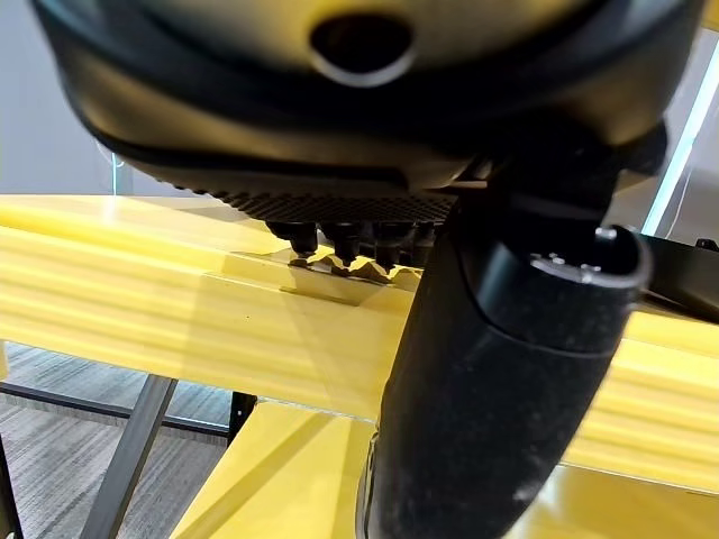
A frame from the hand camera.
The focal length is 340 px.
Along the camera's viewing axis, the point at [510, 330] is 57 mm out.
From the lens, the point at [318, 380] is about 114 mm away.
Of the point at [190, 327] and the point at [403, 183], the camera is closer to the point at [403, 183].
